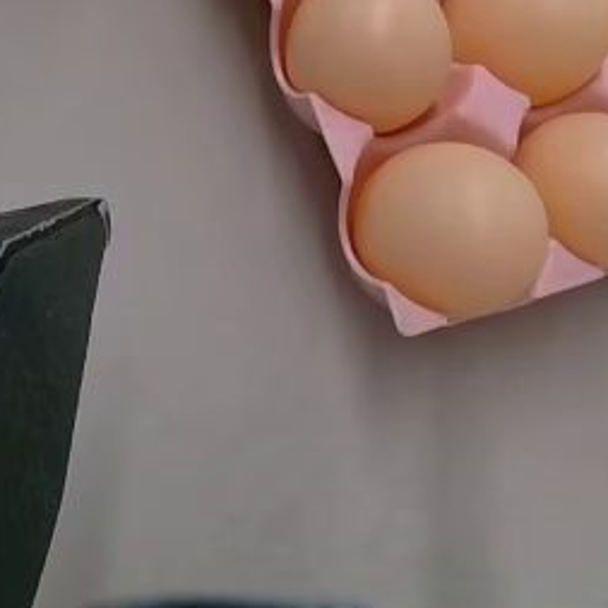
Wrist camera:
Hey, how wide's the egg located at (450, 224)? 0.042 m
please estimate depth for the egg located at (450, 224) 0.200 m
